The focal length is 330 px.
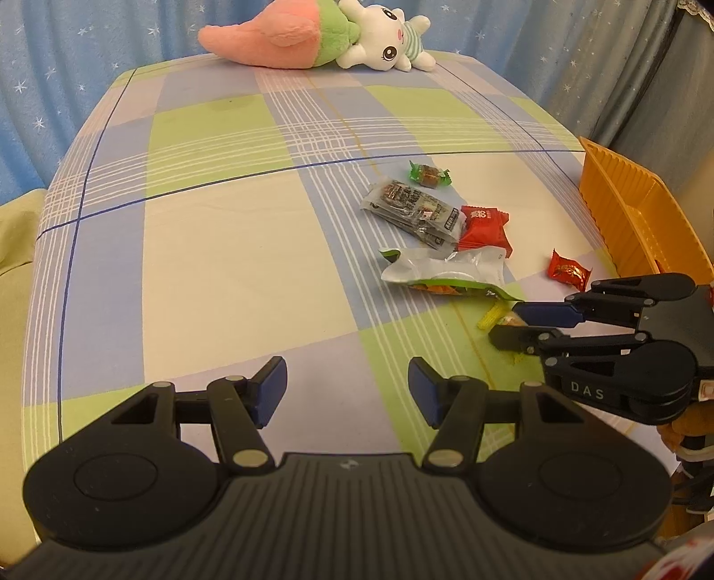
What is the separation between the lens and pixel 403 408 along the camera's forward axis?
0.194m

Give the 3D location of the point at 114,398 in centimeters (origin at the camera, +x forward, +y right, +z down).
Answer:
(16.8, -15.2, 7.5)

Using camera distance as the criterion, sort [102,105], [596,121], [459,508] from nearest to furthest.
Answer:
[459,508]
[102,105]
[596,121]

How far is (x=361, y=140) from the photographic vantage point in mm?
343

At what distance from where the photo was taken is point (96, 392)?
16.7 cm

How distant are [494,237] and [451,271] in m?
0.062

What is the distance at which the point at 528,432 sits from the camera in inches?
2.53

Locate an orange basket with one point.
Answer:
[633, 214]

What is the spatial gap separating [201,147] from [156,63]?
41.8 centimetres

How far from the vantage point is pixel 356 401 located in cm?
19.4

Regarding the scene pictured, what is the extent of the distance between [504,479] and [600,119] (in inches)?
60.80

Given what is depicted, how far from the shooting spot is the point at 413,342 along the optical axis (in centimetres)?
22.0

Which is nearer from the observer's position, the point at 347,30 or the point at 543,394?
the point at 543,394

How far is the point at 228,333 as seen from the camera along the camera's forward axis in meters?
0.207

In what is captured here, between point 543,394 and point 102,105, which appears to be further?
point 102,105

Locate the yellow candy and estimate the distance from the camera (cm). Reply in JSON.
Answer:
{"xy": [491, 316], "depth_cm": 23.5}

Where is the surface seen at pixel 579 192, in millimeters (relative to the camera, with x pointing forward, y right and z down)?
(366, 318, -124)

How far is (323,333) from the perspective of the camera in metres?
0.217

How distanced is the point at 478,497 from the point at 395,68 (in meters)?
0.612
